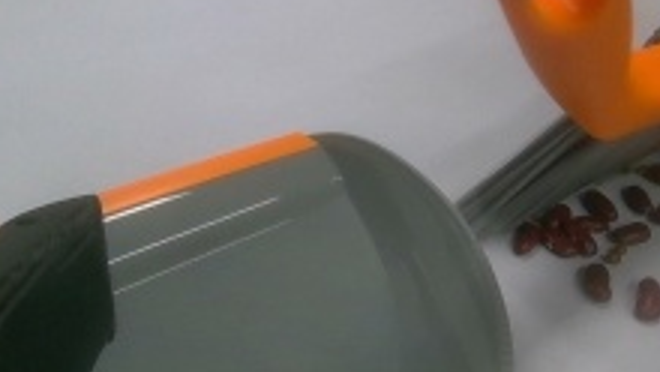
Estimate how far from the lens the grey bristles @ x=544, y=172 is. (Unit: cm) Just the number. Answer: 22.3
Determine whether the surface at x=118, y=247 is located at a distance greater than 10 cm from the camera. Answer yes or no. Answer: Yes.
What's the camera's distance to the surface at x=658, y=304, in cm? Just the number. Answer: 21.4
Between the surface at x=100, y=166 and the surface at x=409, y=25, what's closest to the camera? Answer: surface at x=100, y=166
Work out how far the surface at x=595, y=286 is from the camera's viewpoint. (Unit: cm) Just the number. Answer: 21.7
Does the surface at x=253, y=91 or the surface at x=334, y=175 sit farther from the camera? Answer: surface at x=253, y=91
